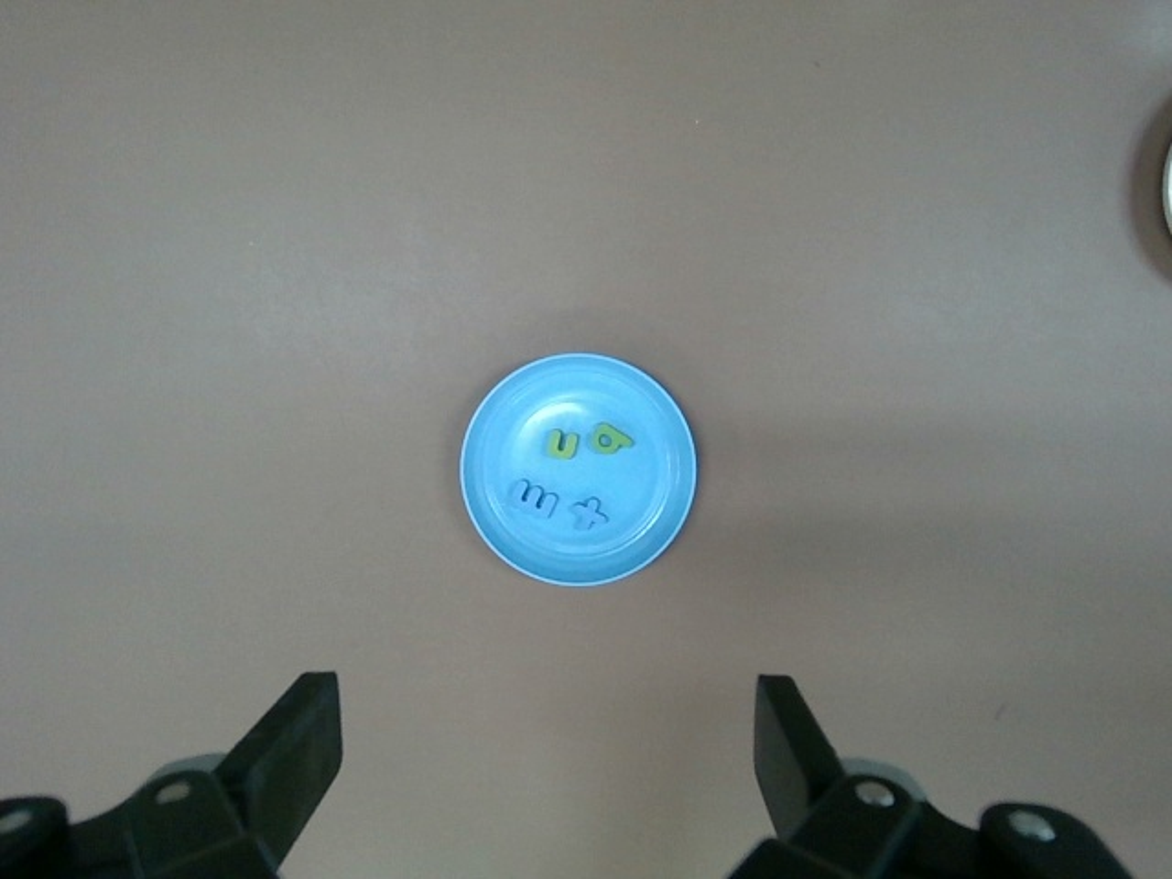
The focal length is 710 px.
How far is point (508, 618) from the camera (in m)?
0.645
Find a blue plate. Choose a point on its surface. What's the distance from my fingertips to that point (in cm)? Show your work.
Where the fingertips would meet: at (547, 715), depth ~ 16.4 cm
Blue plate: at (579, 449), depth ~ 62.2 cm
Forward = object depth - fingertip depth = 62.2 - 16.4 = 45.8 cm
Right of the fingertips ~ 0.0 cm
Down from the fingertips ~ -6.0 cm
Total distance = sqrt(forward**2 + right**2 + down**2) = sqrt(45.8**2 + 0.0**2 + (-6.0)**2) = 46.2 cm
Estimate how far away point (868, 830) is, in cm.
9.7
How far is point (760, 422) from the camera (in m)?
0.626
